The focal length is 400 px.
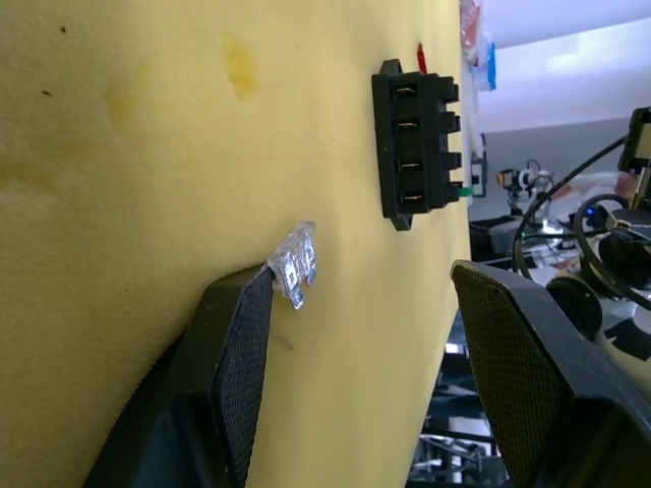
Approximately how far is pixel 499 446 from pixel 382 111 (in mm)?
141

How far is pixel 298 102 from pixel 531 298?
7.9cm

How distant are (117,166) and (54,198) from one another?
0.011m

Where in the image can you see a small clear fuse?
(295,263)

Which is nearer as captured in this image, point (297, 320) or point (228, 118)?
point (228, 118)

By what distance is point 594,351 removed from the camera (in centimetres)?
6.0

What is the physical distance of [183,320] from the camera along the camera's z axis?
7.4 centimetres

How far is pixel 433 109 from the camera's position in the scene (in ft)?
0.582

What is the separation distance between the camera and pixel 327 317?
0.124 metres

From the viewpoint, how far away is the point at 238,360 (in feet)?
0.214

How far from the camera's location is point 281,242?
0.103 m

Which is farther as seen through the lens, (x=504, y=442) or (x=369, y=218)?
(x=369, y=218)

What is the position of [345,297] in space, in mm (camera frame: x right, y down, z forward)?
(7, 19, 139)

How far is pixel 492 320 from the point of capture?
0.247ft

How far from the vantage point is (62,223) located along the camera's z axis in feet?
0.180

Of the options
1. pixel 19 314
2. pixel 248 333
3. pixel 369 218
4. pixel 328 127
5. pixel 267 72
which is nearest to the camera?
pixel 19 314

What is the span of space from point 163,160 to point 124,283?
22mm

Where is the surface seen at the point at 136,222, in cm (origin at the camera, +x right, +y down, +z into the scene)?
(-3.1, -0.3, 6.5)
